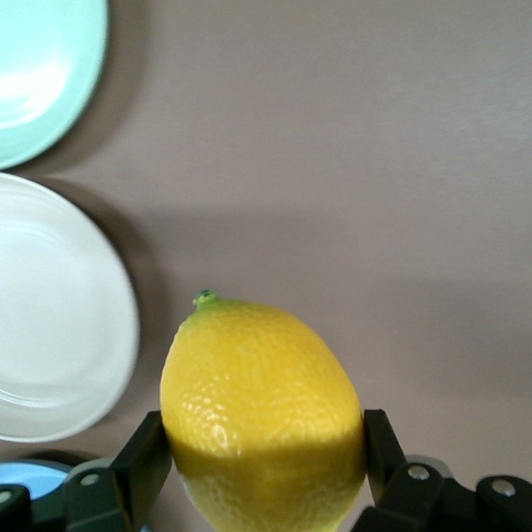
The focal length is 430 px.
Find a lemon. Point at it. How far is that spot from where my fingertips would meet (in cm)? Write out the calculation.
Where the fingertips would meet: pixel (267, 423), depth ≈ 16.4 cm
Lemon: pixel (262, 410), depth ≈ 12.6 cm
Forward = object depth - fingertip depth = 12.6 - 16.4 = -3.8 cm
Right of the fingertips ≈ 0.1 cm
Down from the fingertips ≈ -1.8 cm
Distance = √(forward² + right² + down²) = √((-3.8)² + 0.1² + (-1.8)²) = 4.2 cm
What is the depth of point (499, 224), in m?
0.266
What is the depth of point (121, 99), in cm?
27.5
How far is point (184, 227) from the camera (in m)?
0.288
